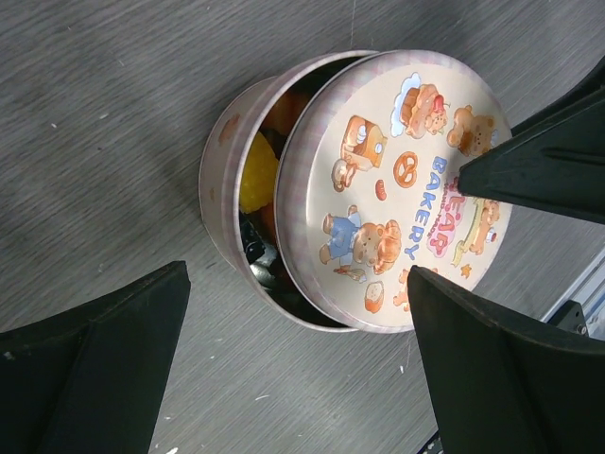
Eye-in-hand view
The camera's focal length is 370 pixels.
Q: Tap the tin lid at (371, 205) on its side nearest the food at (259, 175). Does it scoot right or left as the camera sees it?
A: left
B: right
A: B
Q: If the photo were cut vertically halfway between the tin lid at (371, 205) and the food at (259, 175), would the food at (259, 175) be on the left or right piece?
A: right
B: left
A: B
